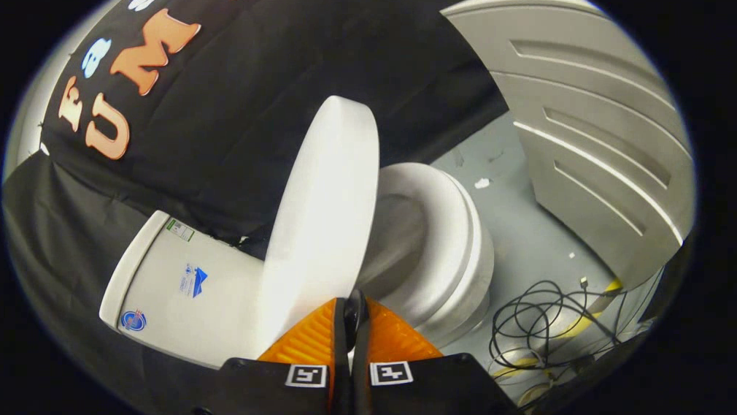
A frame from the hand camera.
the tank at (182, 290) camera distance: 34.5 centimeters
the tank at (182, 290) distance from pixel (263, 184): 75.6 centimeters
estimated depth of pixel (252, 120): 80.4 centimeters
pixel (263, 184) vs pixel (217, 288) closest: pixel (217, 288)
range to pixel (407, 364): 6.8 centimeters
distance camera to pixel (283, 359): 7.4 centimeters
